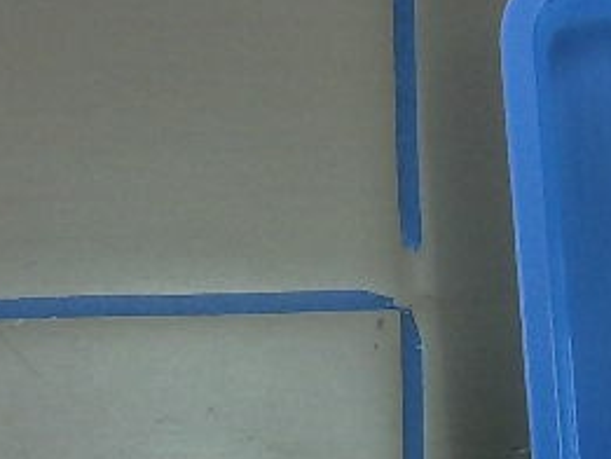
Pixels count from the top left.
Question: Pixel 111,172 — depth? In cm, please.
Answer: Roughly 52.8 centimeters.

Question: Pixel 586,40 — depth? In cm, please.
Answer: Roughly 50.6 centimeters.

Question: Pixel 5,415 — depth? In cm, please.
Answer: Roughly 53.1 centimeters.

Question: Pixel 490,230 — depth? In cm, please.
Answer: Roughly 51.0 centimeters.

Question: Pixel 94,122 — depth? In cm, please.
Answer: Roughly 52.9 centimeters.

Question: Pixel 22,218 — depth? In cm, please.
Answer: Roughly 53.2 centimeters.

